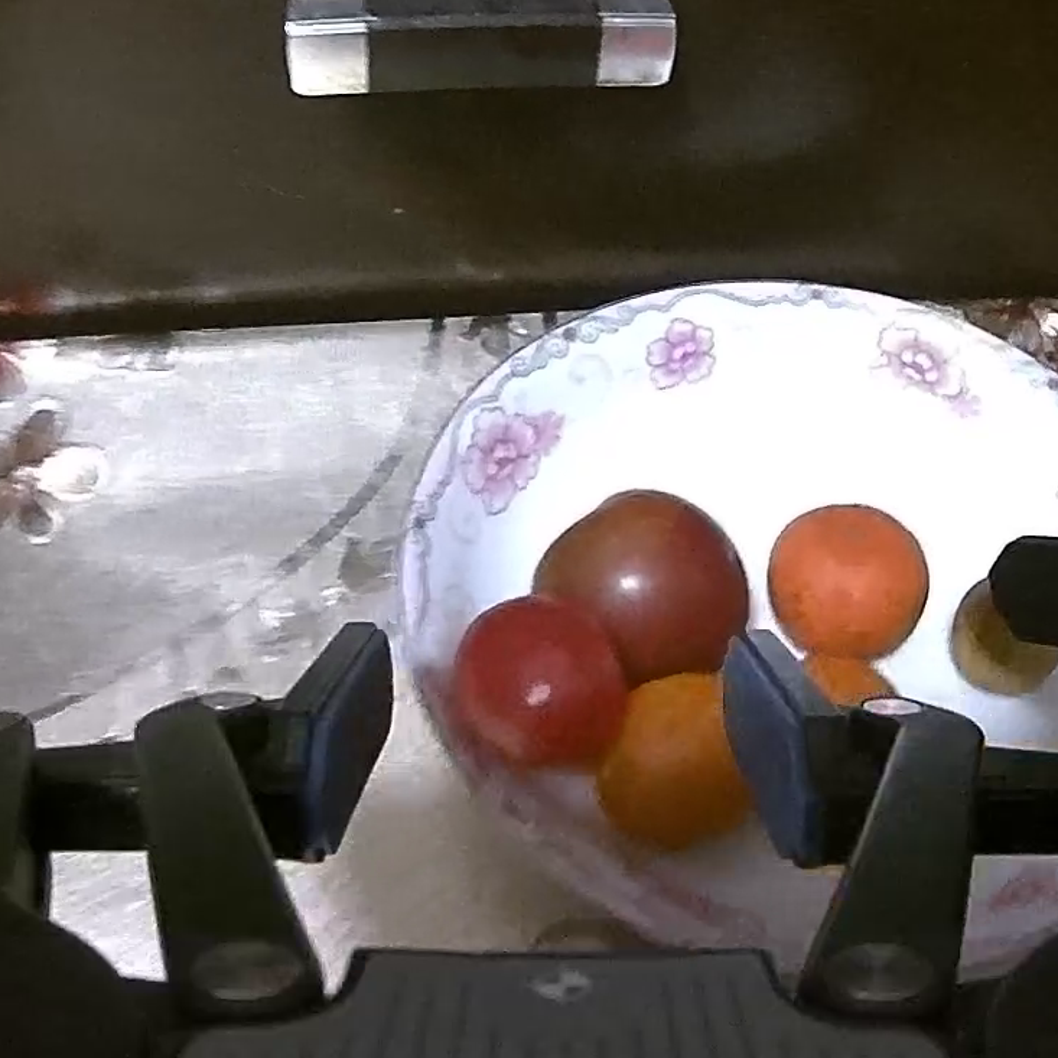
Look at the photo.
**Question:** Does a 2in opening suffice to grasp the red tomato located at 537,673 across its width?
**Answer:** Yes.

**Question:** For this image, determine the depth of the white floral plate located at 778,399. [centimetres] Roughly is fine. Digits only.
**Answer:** 28

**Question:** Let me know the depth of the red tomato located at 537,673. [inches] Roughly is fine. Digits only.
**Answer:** 7

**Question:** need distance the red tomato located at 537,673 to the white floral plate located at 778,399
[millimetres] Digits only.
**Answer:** 128

